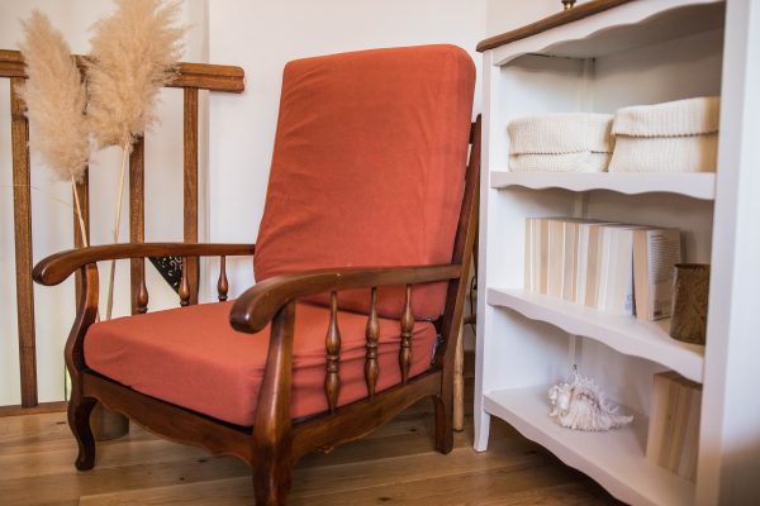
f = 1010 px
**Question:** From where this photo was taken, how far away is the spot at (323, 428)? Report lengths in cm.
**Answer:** 189

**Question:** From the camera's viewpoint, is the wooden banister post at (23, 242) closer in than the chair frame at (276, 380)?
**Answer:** no

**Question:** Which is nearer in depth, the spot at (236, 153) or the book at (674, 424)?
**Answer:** book at (674, 424)

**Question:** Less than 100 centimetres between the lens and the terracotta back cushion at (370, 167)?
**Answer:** no

